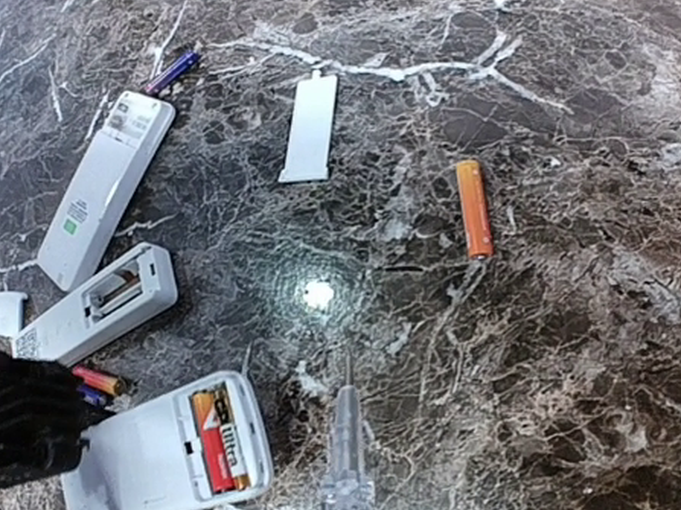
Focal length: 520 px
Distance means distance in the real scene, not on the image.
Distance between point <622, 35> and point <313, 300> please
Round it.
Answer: About 8 in.
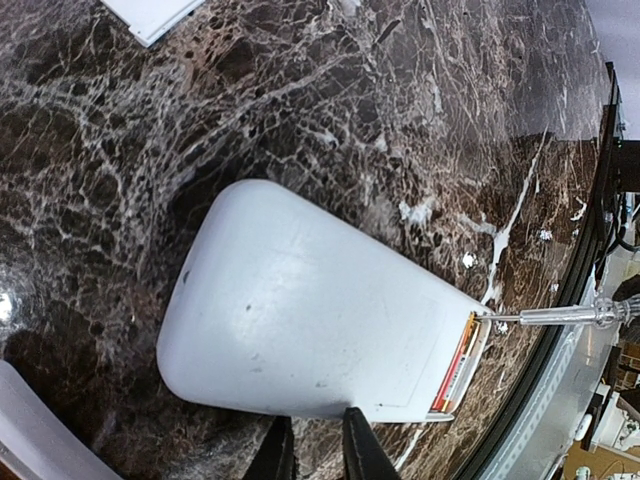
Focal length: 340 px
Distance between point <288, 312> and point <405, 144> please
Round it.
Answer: About 3 in.
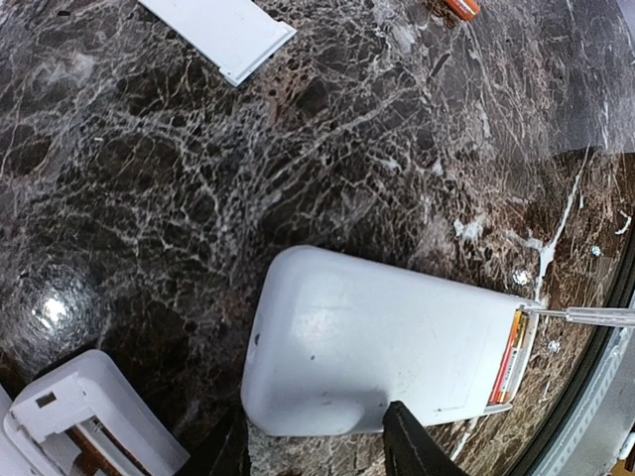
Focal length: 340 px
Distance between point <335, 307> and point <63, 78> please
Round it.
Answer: About 4 in.
